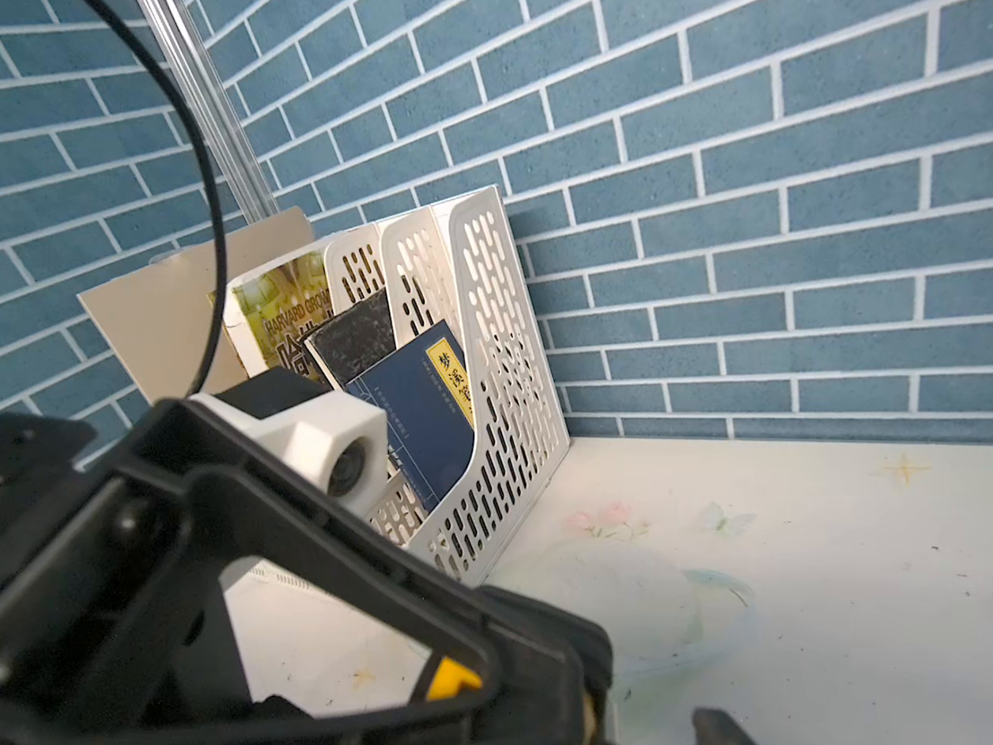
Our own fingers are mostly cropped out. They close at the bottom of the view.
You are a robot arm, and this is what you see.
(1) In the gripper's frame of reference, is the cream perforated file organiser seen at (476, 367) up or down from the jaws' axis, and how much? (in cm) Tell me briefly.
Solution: It's 7.5 centimetres down.
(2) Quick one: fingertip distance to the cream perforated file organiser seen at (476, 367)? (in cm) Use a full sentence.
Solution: The cream perforated file organiser seen at (476, 367) is 38.8 centimetres away.
